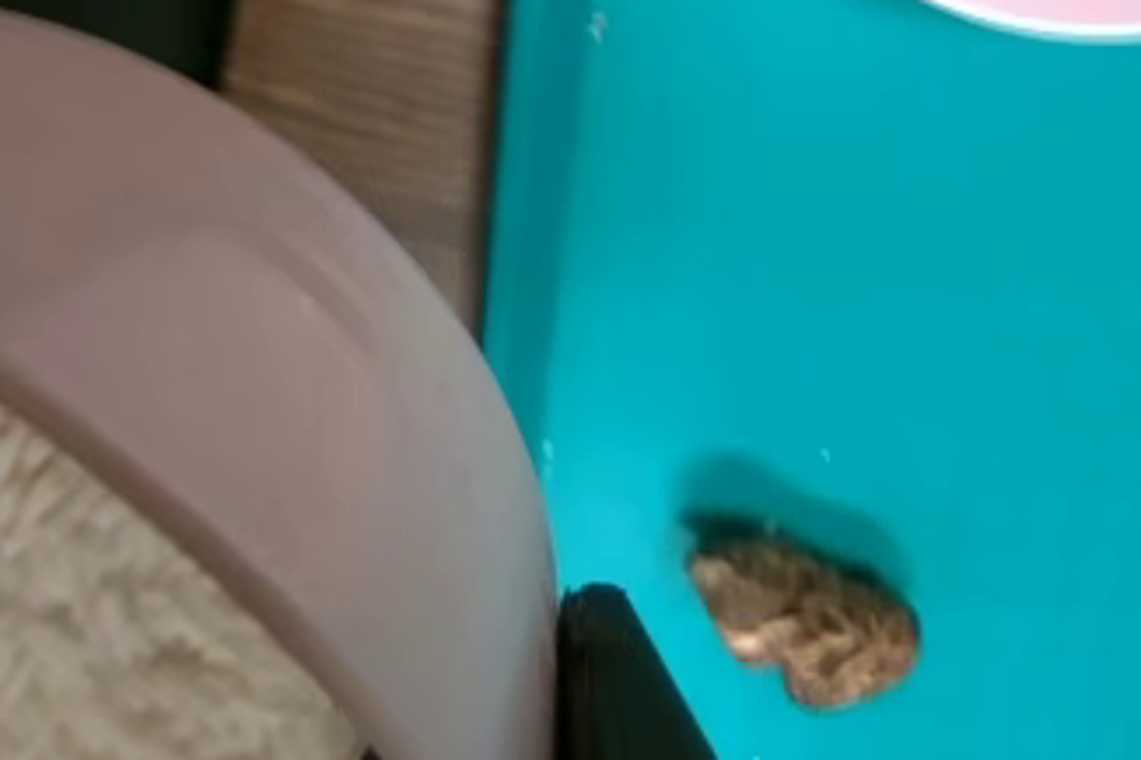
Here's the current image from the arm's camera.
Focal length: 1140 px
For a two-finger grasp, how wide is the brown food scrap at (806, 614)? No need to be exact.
3 centimetres

